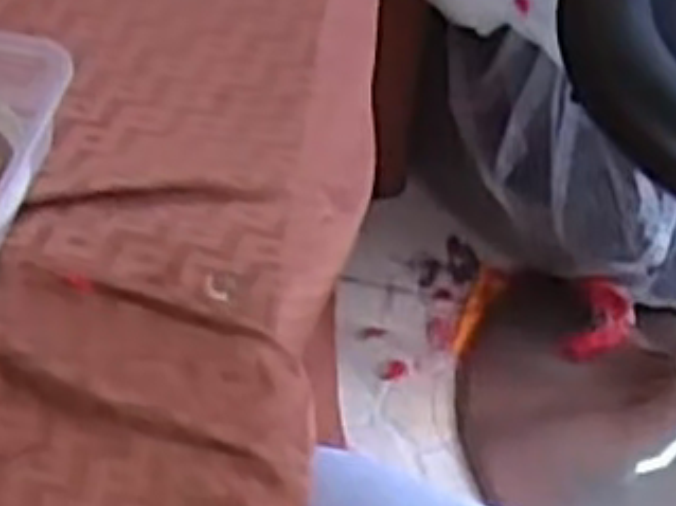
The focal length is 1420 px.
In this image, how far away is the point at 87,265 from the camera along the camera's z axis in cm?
51.2

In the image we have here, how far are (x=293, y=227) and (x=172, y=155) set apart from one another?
5.5cm

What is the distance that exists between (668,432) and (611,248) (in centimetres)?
15.4

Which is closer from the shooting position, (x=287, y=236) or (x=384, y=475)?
(x=287, y=236)

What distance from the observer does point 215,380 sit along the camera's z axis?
0.486 meters

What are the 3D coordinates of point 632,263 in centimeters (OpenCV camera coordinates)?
(23.5, 0.8, 117.1)

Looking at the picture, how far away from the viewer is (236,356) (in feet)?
1.609

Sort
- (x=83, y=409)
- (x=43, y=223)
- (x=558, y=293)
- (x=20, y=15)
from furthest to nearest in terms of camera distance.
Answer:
(x=558, y=293) → (x=20, y=15) → (x=43, y=223) → (x=83, y=409)

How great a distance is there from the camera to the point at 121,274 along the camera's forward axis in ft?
1.677

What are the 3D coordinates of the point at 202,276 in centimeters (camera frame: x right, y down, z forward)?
(-4.9, 0.8, 50.9)

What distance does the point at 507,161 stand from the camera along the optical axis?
1.184 metres

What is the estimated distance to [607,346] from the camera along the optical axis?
1195mm

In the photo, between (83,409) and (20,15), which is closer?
(83,409)

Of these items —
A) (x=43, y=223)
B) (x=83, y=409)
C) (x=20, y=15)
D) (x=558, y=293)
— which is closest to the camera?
(x=83, y=409)

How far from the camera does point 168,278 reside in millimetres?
510

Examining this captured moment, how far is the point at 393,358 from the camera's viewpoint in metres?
1.234

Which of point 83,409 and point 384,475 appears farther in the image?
point 384,475

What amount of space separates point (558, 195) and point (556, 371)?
0.610ft

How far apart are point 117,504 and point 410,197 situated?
881 mm

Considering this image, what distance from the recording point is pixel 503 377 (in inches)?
51.56

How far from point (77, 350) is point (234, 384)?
0.181ft

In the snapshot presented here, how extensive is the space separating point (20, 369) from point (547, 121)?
2.478ft

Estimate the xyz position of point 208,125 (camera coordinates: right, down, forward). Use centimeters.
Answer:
(-5.1, -5.0, 55.6)
